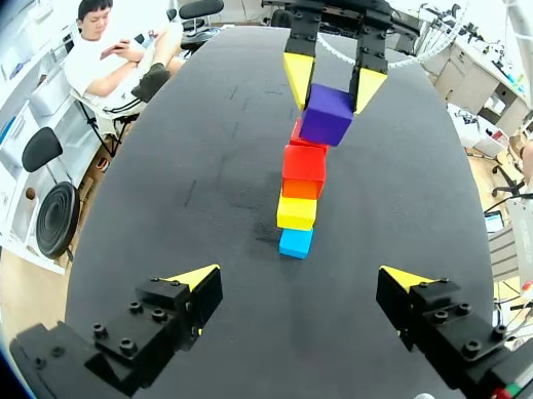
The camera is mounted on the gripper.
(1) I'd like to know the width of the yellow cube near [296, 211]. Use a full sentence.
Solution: To fit around the yellow cube near [296, 211], the fingers should spread 3.1cm.
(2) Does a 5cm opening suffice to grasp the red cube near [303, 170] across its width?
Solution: Yes.
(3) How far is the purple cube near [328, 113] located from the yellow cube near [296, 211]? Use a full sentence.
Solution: The 3D distance between the purple cube near [328, 113] and the yellow cube near [296, 211] comes to 8.0cm.
